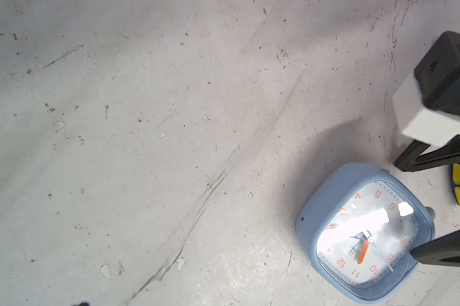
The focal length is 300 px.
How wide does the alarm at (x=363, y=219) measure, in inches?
Best guess: 3.9 in.
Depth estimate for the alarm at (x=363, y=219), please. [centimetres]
That's 23.9 cm.
